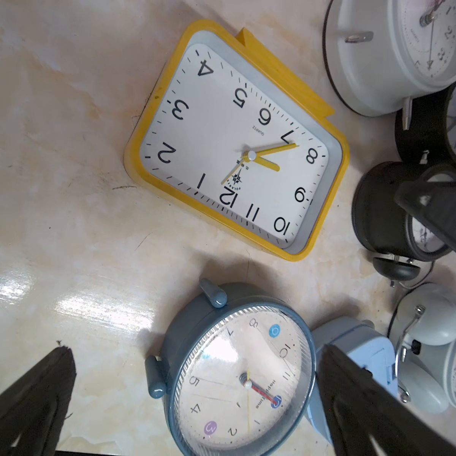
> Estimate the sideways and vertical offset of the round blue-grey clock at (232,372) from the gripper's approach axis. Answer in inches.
Right: 1.2 inches; down: 3.6 inches
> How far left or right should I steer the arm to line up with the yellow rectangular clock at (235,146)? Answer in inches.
Right: 1.3 inches
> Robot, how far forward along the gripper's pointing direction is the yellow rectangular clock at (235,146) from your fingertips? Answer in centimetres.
13.2 centimetres
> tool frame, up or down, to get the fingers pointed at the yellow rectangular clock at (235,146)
Up
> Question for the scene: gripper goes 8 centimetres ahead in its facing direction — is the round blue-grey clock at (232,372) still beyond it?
No
